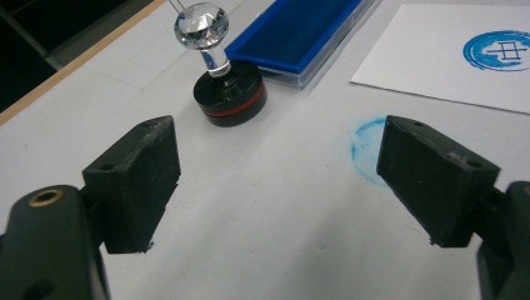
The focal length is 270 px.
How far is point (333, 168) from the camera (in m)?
0.159
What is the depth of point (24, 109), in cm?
32.6
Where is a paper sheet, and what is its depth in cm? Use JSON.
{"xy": [449, 53], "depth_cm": 18.7}
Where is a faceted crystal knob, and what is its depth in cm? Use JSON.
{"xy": [201, 24], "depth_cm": 16.1}
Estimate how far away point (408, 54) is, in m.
0.197
